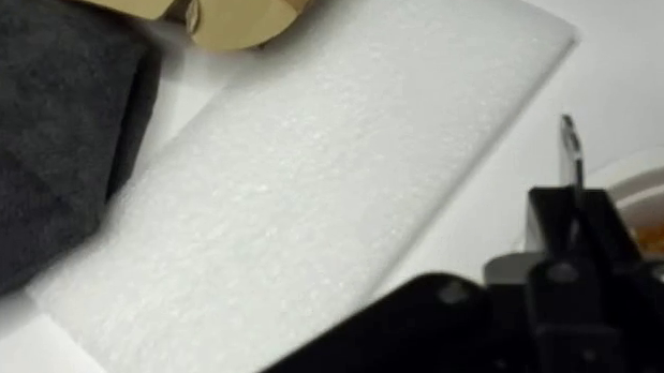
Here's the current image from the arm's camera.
What's the depth of the spot at column 386, row 113 in this frame? Report lengths in cm. -> 33.8
What's the 3D distance the foam sheet at column 330, row 138 to the spot at column 386, row 113? Report lengths in cm. -> 2.6
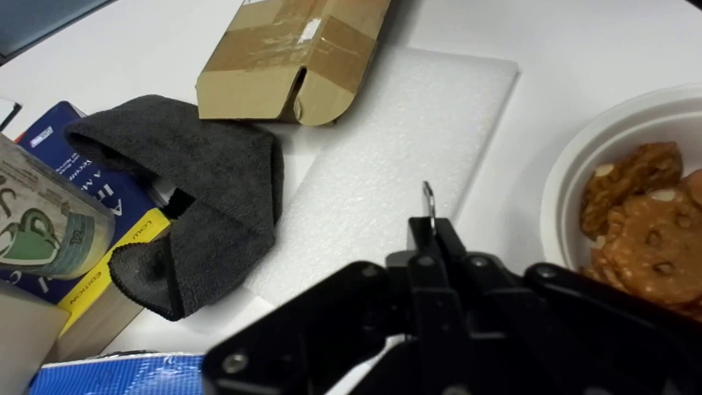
What's the depth of the spot at column 242, row 114 in this frame? Report lengths in cm. -> 30.7
What's the 3D distance the spot at column 5, row 25 to the spot at column 590, row 148? Report lengths in cm. -> 286.9
